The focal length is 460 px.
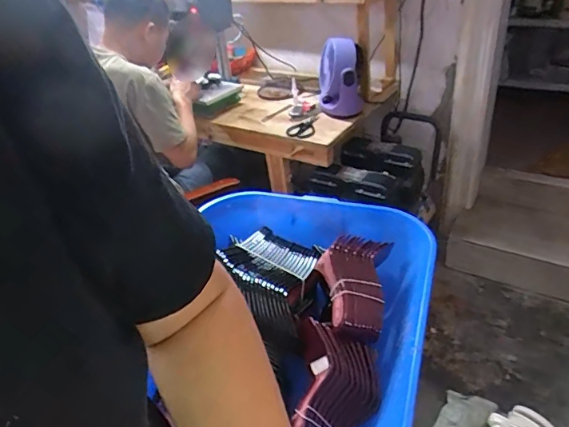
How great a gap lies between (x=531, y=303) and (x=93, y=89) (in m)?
1.921

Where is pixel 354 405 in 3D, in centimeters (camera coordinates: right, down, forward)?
(11.1, 30.5, 73.1)

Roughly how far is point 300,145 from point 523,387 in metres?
1.034

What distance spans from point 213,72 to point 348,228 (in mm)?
1119

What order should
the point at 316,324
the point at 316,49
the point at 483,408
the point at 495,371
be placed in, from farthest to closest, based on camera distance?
1. the point at 316,49
2. the point at 495,371
3. the point at 483,408
4. the point at 316,324

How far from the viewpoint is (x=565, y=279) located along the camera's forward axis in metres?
1.671

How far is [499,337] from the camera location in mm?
1598

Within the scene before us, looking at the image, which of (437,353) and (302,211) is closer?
(302,211)

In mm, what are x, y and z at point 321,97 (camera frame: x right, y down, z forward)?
(136, -424, 1679)

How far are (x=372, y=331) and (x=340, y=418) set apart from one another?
147 mm

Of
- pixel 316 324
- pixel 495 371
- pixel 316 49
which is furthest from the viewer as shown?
pixel 316 49

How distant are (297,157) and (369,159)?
0.271 m

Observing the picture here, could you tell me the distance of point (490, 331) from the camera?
1628mm

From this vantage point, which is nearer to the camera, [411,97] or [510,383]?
[510,383]

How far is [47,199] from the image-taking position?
197mm

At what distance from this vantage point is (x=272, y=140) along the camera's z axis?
5.079 feet

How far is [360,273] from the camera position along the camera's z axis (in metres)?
0.814

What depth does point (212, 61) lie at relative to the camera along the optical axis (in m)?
1.846

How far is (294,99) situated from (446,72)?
584mm

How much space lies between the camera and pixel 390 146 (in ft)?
5.322

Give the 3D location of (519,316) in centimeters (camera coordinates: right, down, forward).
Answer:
(84.6, 36.9, 165.5)

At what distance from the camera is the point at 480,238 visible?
1833 mm

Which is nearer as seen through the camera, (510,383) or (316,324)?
(316,324)
